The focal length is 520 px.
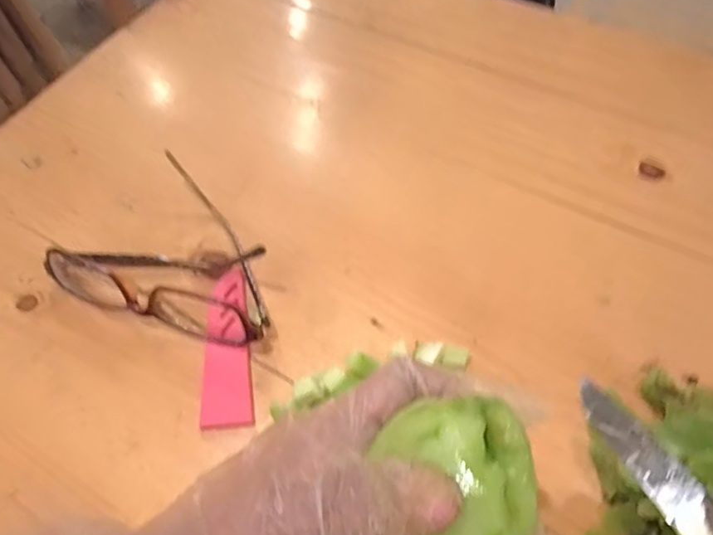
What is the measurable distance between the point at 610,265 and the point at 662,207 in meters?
0.057

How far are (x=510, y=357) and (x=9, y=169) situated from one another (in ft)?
1.088

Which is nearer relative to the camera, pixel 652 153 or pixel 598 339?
pixel 598 339

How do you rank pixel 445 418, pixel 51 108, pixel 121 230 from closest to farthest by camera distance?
pixel 445 418 → pixel 121 230 → pixel 51 108

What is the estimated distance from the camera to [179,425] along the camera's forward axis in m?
0.260

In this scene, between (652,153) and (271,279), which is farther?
(652,153)

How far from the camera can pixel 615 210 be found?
1.056 feet

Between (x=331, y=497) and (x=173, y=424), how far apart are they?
6.11 inches

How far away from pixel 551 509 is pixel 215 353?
179 millimetres

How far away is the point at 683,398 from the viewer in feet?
0.824

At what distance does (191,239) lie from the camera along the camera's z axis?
316 mm

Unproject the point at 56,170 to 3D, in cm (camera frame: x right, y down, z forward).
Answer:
(-19.6, -6.3, 34.1)

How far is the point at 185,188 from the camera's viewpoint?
0.329 meters

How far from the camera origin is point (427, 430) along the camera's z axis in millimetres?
150

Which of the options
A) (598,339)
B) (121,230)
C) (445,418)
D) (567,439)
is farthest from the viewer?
(121,230)

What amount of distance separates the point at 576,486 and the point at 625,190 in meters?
0.186

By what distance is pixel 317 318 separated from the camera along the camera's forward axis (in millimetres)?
289

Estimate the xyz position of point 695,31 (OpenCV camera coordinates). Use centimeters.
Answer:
(108.5, -75.5, 169.0)

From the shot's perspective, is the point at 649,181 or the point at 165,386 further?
the point at 649,181

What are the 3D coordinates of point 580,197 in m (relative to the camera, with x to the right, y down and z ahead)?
(0.140, -0.044, 0.329)

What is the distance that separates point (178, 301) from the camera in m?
0.278

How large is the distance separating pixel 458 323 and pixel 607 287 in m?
0.088

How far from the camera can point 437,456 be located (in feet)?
0.469
